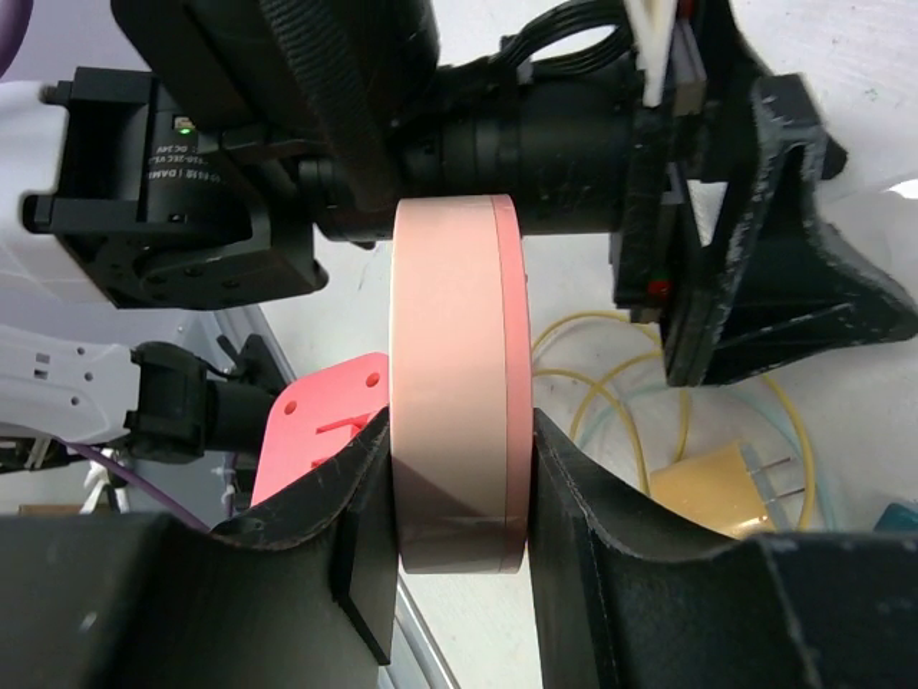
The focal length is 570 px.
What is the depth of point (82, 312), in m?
0.660
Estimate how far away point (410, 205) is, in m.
0.131
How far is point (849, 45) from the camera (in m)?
0.248
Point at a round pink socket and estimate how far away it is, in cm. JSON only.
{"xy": [452, 432], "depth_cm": 10.8}
